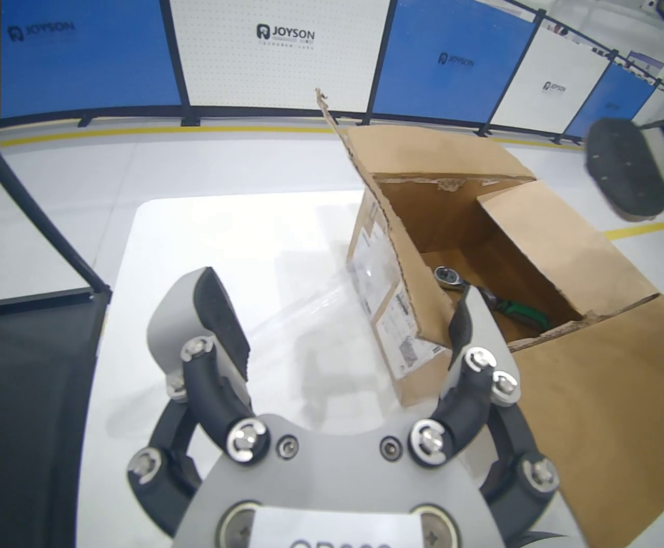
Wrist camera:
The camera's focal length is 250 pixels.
* **sensor-to-ratchet wrench at (x=450, y=276) distance (inches):** 16.0
* **the point at (x=440, y=52) depth estimate (inches):** 76.0
* **distance camera to the point at (x=111, y=161) (inches):** 53.3
* **straight-line distance the ratchet wrench at (x=450, y=276) to the point at (x=382, y=313) (inches):** 6.4
* **the point at (x=505, y=53) or the point at (x=157, y=378) farther away:** point at (x=505, y=53)
